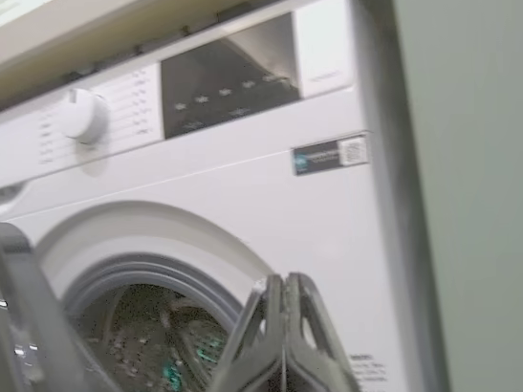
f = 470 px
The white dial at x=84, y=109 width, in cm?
5.8 centimetres
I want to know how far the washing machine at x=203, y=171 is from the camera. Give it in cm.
47.0 centimetres
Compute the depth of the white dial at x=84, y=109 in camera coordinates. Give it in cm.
50.9 centimetres
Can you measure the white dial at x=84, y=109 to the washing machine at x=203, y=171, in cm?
16.1 centimetres
